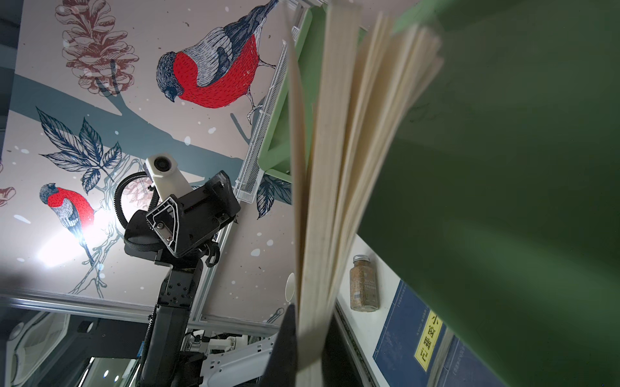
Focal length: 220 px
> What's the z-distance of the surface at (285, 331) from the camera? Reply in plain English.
The camera's distance to the surface at (285, 331) comes out to 7.6 cm.
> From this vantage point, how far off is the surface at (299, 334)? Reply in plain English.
From the lens, the surface at (299, 334) is about 7.0 cm away.
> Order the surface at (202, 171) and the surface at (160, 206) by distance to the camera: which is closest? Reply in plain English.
Of the surface at (160, 206) and the surface at (202, 171), the one nearer the lens is the surface at (160, 206).
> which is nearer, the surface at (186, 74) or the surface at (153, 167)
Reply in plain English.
The surface at (186, 74) and the surface at (153, 167) differ in depth, and the closer of them is the surface at (153, 167).
